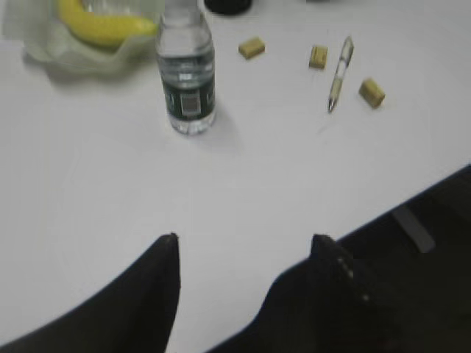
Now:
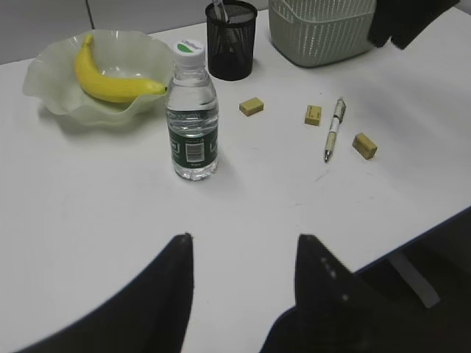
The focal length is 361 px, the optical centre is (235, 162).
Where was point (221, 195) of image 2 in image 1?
[220, 148]
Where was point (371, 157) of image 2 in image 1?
[378, 106]
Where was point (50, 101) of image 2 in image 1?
[33, 45]
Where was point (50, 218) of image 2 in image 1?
[44, 174]
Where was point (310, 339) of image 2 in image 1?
on the gripper
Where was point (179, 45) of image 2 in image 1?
out of view
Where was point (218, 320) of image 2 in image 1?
[217, 275]
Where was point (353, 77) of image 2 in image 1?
[364, 12]
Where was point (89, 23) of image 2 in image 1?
out of view
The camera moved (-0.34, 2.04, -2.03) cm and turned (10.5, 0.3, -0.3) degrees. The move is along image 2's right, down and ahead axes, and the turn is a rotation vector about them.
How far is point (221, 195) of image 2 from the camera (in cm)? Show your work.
Same point in image 1: (220, 148)
Lens distortion: small
Without the rotation = (220, 148) rotated by (-10.5, -0.3, 0.3) degrees = (218, 214)
Shift in y = 214 - 195 = 19 px
Pixels from centre = 214 - 162 = 52 px
Depth = (focal length * move down - pixels from centre * move ahead) / shift = (361 * 2.04 - 52 * (-2.03)) / 19 = (736.44 - (-105.56)) / 19 = 842 / 19 = 44.3 cm
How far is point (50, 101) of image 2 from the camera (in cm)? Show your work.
Same point in image 1: (33, 45)
Lens distortion: small
Without the rotation = (33, 45) rotated by (-10.5, -0.3, 0.3) degrees = (39, 114)
Shift in y = 114 - 101 = 13 px
Pixels from centre = 114 - 162 = -48 px
Depth = (focal length * move down - pixels from centre * move ahead) / shift = (361 * 2.04 - (-48) * (-2.03)) / 13 = (736.44 - 97.44) / 13 = 639 / 13 = 49.2 cm
